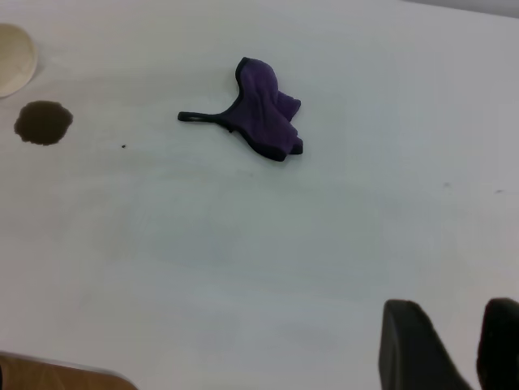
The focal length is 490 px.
Question: the stain @ [43, 121], width
[A] 32 millimetres
[B] 111 millimetres
[C] 60 millimetres
Answer: [C]

Question: In this picture, how far from the camera is the rag @ [266, 119]?
[A] 292 millimetres
[B] 146 millimetres
[C] 1170 millimetres
[D] 585 millimetres
Answer: [D]

Question: What's the depth of the stain @ [43, 121] in this frame?
[A] 588 millimetres
[B] 2218 millimetres
[C] 1142 millimetres
Answer: [A]

